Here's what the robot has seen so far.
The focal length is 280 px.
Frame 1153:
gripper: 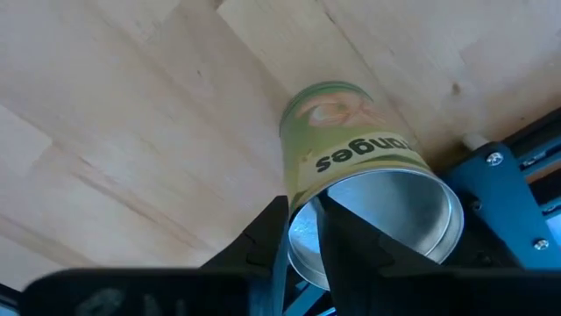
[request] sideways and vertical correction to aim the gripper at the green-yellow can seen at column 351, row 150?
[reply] Right: 1.6 centimetres, then up: 2.1 centimetres
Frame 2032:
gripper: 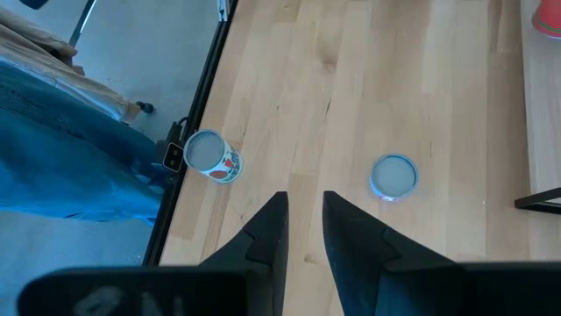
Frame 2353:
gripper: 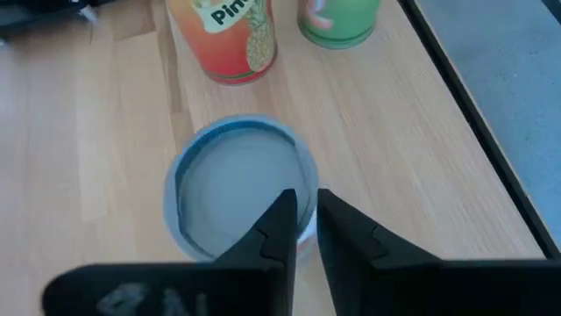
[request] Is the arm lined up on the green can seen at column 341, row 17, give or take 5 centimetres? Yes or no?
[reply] No
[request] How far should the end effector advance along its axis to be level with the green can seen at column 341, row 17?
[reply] 13.9 centimetres
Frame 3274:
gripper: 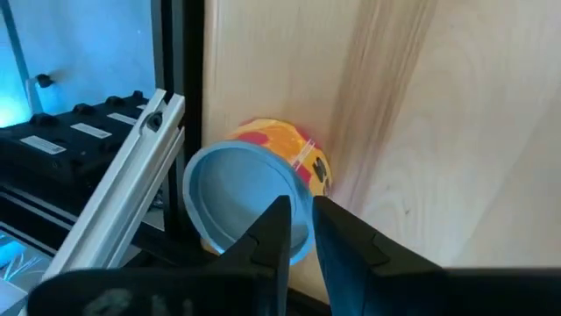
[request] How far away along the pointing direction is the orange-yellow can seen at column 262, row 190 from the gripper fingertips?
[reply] 1.9 centimetres
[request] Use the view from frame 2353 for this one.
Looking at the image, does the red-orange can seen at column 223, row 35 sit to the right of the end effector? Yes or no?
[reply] No
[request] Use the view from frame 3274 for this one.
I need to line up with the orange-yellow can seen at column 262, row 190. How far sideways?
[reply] Left: 1.8 centimetres
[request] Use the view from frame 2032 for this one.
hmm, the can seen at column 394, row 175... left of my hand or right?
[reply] Right
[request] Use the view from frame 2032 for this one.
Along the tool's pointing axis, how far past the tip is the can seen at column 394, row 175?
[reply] 27.3 centimetres
